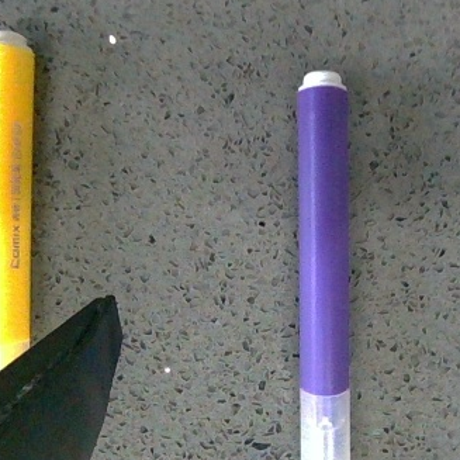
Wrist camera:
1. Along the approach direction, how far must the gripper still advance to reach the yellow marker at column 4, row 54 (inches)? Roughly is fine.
About 4 inches
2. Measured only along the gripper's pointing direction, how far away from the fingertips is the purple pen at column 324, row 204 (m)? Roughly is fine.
About 0.07 metres
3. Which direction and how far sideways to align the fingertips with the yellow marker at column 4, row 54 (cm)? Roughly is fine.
10 centimetres left
